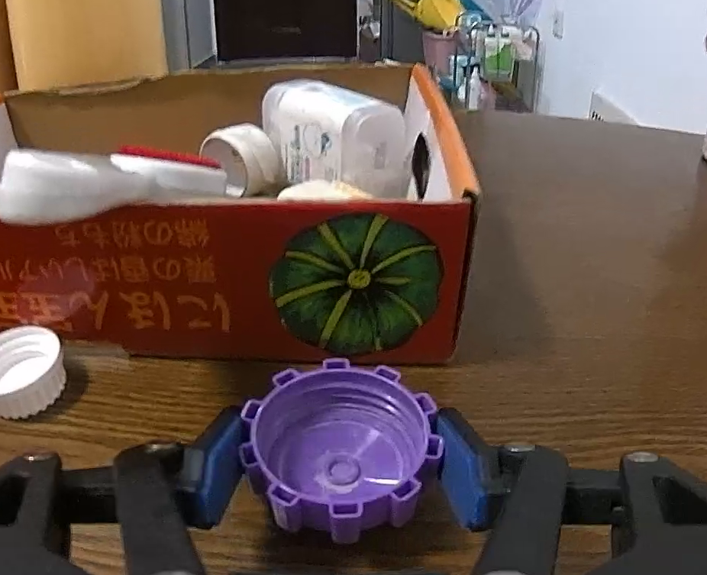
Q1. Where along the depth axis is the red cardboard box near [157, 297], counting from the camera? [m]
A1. 0.200 m

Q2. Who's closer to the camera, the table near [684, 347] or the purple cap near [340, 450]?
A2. the purple cap

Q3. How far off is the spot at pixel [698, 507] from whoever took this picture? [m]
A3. 0.072 m

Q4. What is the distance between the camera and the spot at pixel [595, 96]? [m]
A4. 1.295 m

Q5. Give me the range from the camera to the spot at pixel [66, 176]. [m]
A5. 0.116 m

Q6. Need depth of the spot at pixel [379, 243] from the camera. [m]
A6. 0.185 m

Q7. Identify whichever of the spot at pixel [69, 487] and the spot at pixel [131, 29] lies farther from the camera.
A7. the spot at pixel [131, 29]

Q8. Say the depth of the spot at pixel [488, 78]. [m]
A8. 1.816 m

